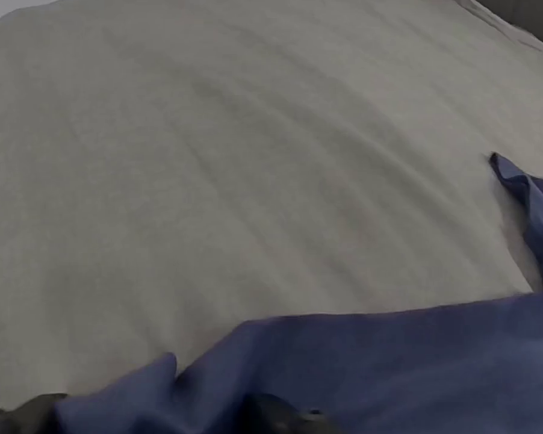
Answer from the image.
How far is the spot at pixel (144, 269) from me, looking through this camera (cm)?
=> 14.1 cm
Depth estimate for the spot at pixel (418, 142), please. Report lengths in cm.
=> 25.8 cm
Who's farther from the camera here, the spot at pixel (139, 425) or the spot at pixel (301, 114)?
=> the spot at pixel (301, 114)
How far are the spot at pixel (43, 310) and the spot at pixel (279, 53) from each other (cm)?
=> 30.2 cm
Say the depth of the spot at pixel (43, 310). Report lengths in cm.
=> 11.6 cm
